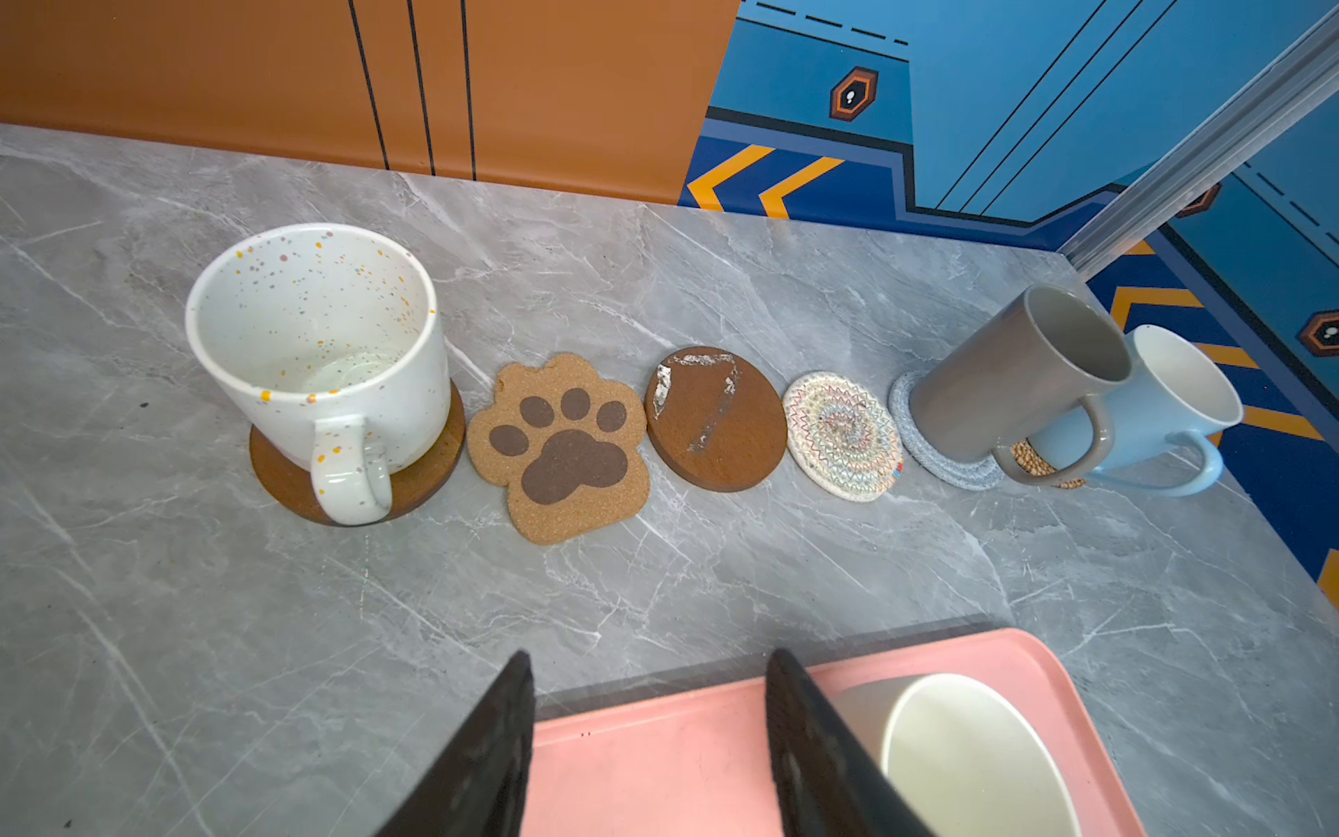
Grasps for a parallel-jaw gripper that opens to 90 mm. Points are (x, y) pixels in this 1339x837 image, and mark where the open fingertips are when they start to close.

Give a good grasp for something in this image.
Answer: [[654, 673], [663, 739]]

